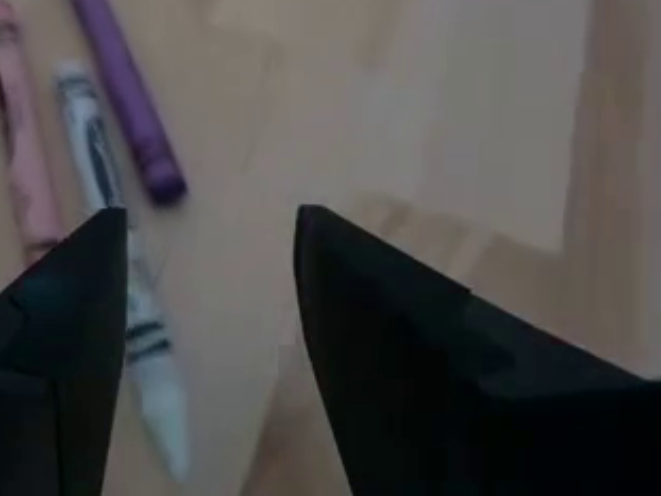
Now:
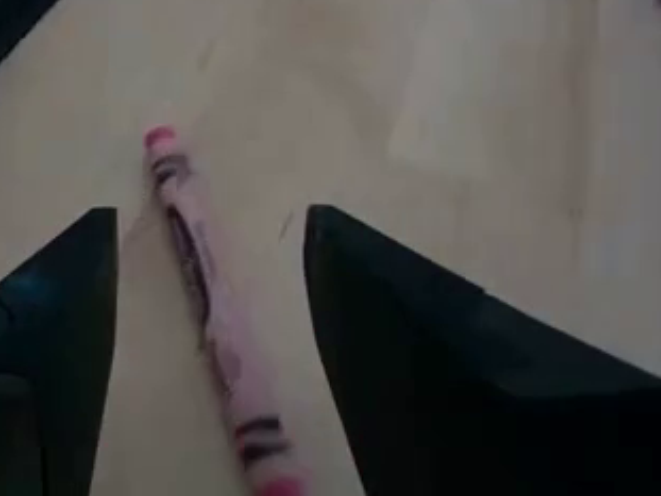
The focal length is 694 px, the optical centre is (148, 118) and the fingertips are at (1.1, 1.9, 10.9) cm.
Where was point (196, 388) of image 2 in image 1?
[1, 216]
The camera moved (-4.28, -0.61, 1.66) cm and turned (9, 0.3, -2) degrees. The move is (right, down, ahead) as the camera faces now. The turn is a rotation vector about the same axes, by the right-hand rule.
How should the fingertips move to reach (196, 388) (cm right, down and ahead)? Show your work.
Match in image 1: (1, 216)
Lens distortion: small
Without the rotation = (1, 216) rotated by (-9, -0.3, 2) degrees = (-13, 325)
Disparity in x = -13 - 196 = -209 px
Pixels from centre = -13 - 148 = -161 px
Depth = (focal length * move right - pixels from centre * move ahead) / disparity = (694 * (-4.28) - (-161) * 1.66) / (-209) = (-2970.32 - (-267.26)) / (-209) = -2703.06 / (-209) = 12.9 cm
Right of the camera = (x - centre x) * depth / focal length = (196 - 148) * 12.9 / 694 = 0.9 cm
Down from the camera = (y - centre y) * depth / focal length = (388 - 118) * 12.9 / 694 = 5.0 cm
From the fingertips = (right, down, depth) - fingertips = (0.9, 5.0, 12.9) - (1.1, 1.9, 10.9) = (-0.2, 3.1, 2.0) cm
Between the fingers? no
